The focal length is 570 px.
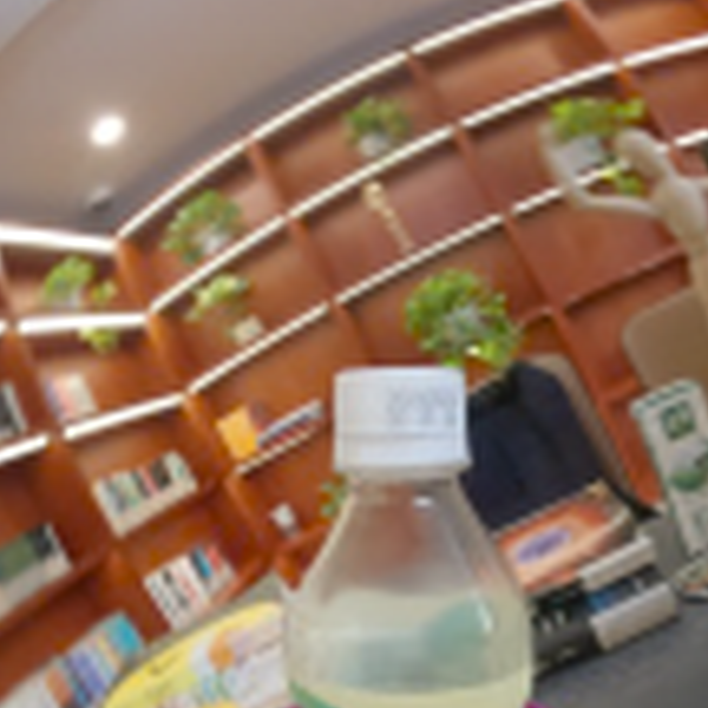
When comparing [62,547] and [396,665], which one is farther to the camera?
[62,547]

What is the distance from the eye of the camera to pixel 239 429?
2.56m

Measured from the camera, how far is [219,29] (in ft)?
5.99

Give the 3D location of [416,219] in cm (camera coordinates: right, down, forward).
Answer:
(25.2, -58.3, 240.6)

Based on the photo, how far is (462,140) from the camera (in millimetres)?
2254

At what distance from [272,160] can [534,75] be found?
1232 mm

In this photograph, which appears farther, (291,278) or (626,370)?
(291,278)

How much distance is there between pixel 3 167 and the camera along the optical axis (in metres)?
1.85

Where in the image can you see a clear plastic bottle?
[409,626]

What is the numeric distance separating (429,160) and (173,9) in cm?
126.9

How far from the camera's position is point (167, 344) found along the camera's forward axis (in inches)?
101.56

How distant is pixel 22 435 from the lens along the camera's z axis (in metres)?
1.64

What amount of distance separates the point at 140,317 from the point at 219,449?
2.342ft

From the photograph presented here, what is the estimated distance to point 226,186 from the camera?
8.410 ft

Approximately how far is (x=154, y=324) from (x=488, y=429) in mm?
1950

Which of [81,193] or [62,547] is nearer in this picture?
[62,547]

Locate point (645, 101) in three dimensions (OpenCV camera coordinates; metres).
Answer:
(1.151, -1.124, 2.000)

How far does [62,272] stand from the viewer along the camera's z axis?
2.19 meters
